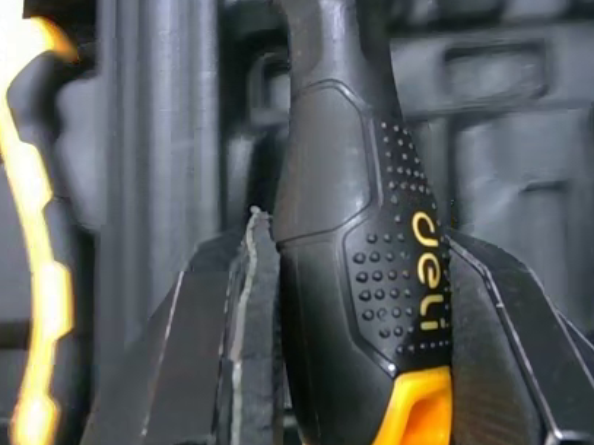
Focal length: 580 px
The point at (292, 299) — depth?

8.5 cm from the camera.

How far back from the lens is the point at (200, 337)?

6.4 cm, roughly.

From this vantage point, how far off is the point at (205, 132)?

12.2 cm or so.

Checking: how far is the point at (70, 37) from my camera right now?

Its depth is about 14.2 cm.

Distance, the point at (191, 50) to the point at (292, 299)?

Somewhere around 6.6 cm.

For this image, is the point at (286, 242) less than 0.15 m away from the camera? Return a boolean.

true

